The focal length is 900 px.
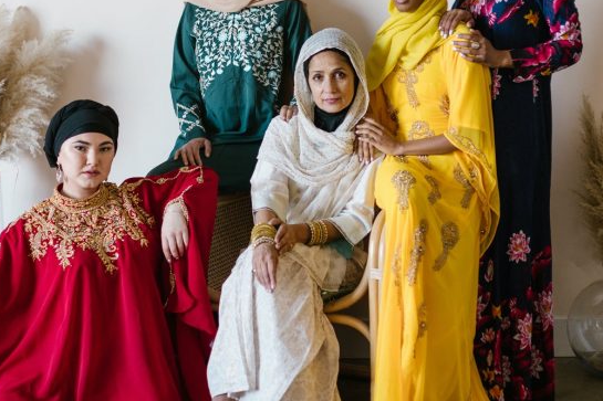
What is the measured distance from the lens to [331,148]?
9.38 ft

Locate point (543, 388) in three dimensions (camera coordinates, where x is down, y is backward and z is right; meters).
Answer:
(0.61, -2.95, 0.79)

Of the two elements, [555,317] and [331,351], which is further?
[555,317]

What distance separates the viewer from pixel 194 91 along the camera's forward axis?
3272mm

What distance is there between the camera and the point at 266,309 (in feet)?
8.29

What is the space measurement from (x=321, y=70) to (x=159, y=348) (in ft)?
3.27

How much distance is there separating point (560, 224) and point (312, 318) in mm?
1360

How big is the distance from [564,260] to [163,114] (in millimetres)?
1656

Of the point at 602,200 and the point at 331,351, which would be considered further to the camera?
the point at 602,200

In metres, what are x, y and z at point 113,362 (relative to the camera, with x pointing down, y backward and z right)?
(0.46, -2.51, -0.53)

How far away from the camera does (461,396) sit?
2.62m

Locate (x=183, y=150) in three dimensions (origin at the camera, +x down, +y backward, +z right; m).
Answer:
(-0.17, -3.10, -0.41)

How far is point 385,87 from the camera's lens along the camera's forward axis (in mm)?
3007

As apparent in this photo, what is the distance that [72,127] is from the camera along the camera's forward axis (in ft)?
8.39

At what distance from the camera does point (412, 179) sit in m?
2.59

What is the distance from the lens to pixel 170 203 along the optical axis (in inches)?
104

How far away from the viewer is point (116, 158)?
348 cm

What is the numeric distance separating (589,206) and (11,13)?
7.45ft

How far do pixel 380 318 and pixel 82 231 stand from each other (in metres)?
0.89

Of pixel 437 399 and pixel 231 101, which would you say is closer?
pixel 437 399

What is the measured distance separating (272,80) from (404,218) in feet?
2.98
